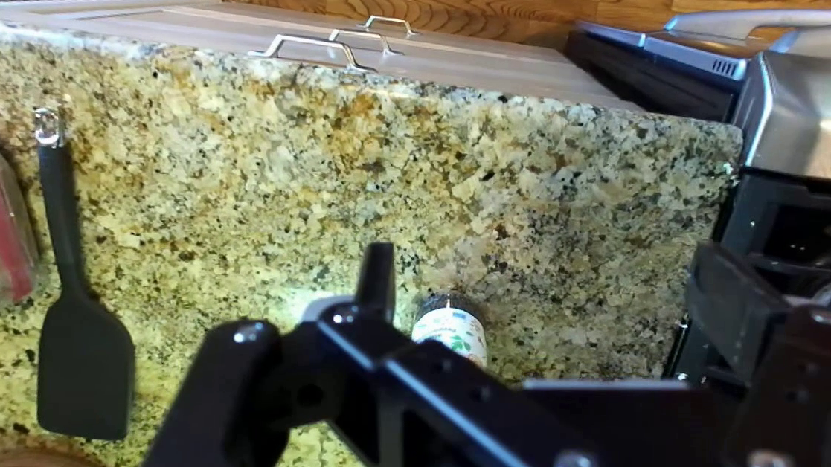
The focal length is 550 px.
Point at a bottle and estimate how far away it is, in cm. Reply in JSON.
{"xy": [448, 329], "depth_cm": 45.3}
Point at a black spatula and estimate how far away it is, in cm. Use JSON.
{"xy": [83, 352], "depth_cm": 54.2}
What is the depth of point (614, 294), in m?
0.50
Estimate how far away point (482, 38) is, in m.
1.30
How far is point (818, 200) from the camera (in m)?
0.44
